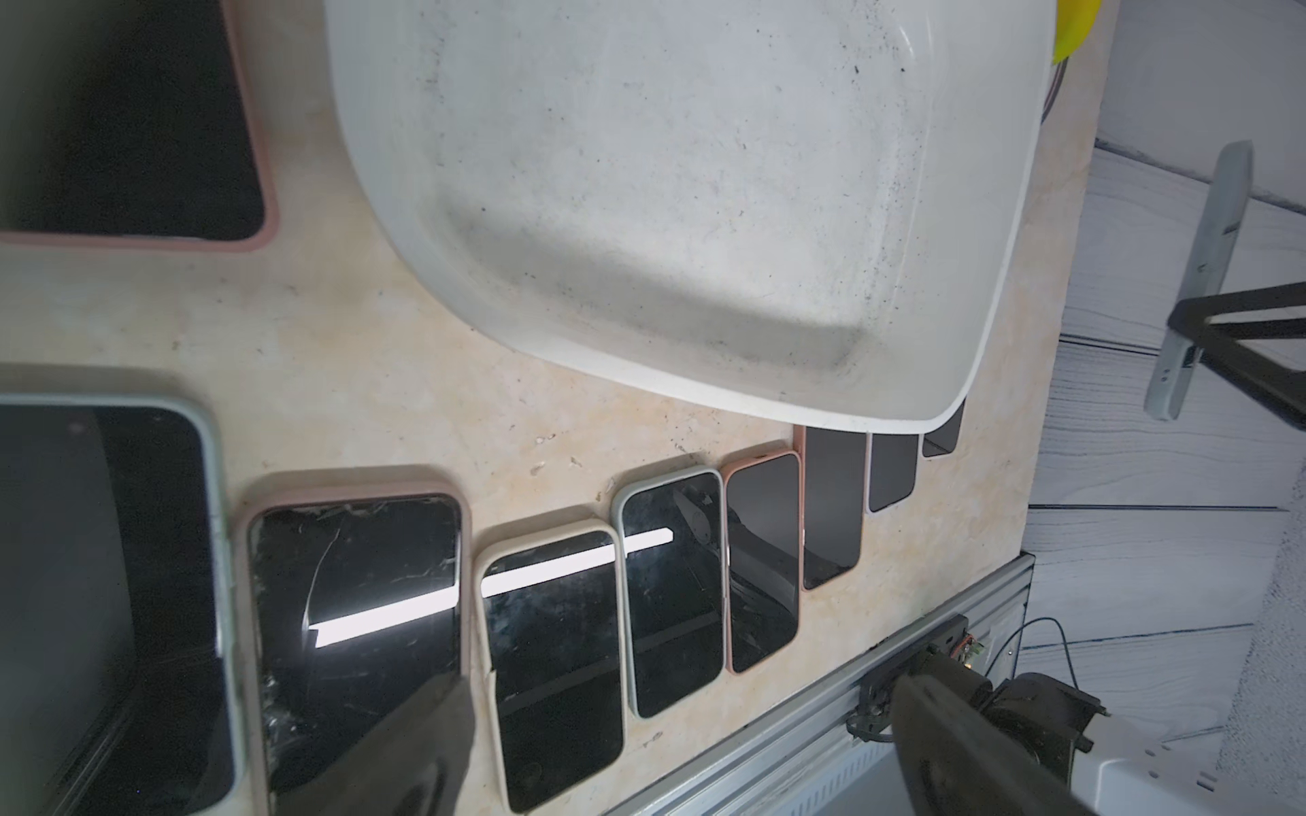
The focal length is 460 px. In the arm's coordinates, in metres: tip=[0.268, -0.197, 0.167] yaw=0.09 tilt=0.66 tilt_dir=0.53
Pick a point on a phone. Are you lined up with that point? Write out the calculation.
Phone: pixel (764, 483)
Going straight down, the gripper lands at: (484, 487)
Gap right in the picture ≈ 0.177 m
Gap up in the picture ≈ -0.028 m
Picture right, in the arm's axes = (cos(yaw), sin(yaw)) = (cos(0.09), sin(0.09)) = (0.996, 0.090)
Picture up, in the arm's axes = (-sin(yaw), cos(yaw)) = (-0.090, 0.996)
Move = gap right × picture right + gap up × picture up = 0.177 × (0.996, 0.090) + (-0.028) × (-0.090, 0.996) = (0.179, -0.012) m
Goal = tip + move = (0.268, -0.197) + (0.179, -0.012) = (0.447, -0.209) m
Distance to move = √(0.179² + (-0.012)²) = 0.179 m
Lined up (within 0.02 m)? 0.179 ≥ 0.02, so no
